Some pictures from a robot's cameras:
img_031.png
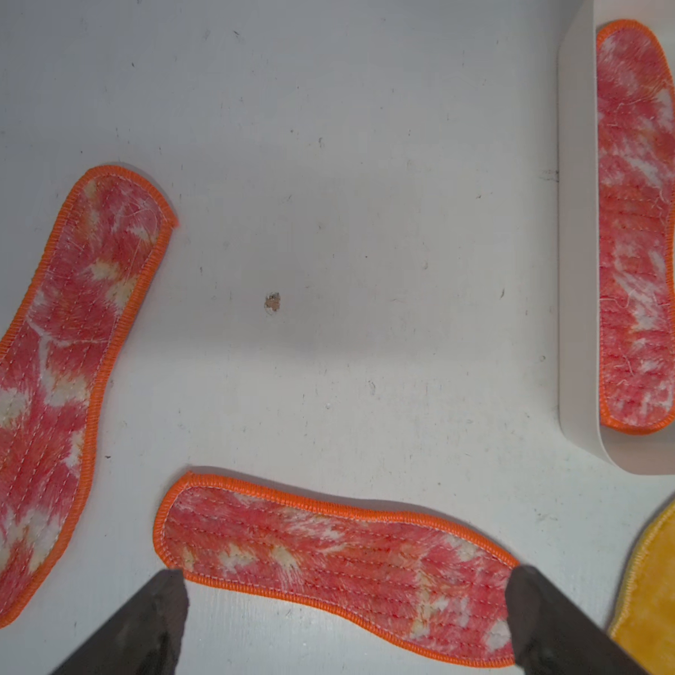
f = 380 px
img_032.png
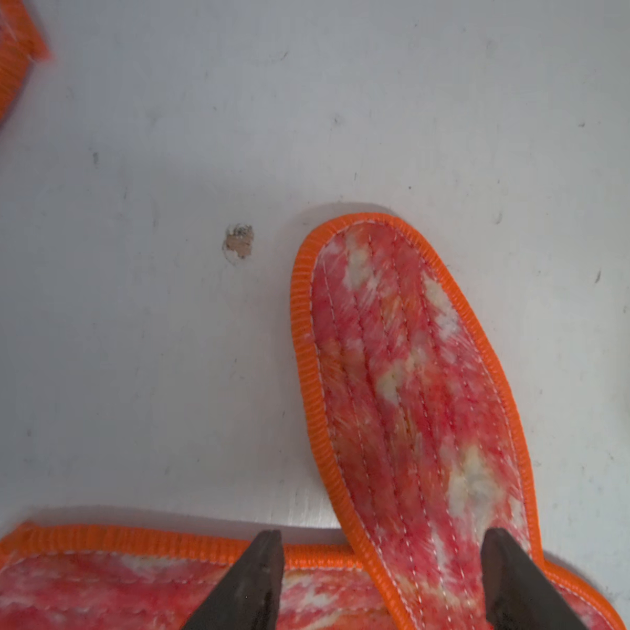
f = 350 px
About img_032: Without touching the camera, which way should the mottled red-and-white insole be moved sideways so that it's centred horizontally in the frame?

left

